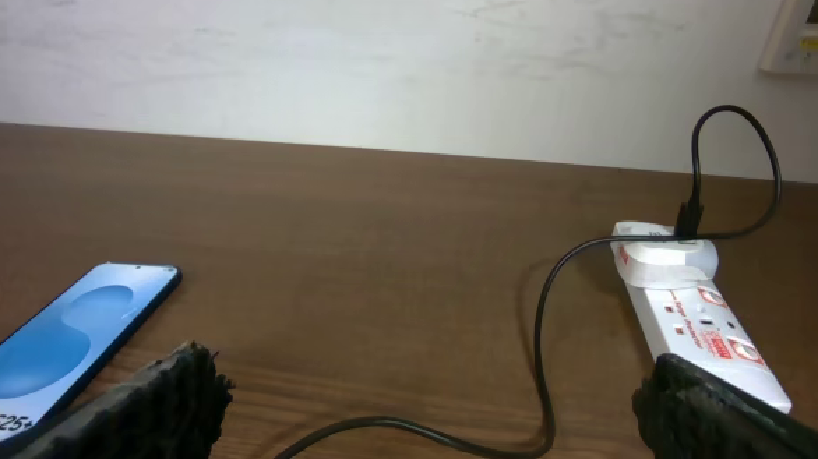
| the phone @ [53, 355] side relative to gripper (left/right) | left |
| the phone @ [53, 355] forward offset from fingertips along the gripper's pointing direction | 151 mm |
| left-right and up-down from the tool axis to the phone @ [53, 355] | 248 mm left, then 137 mm down |
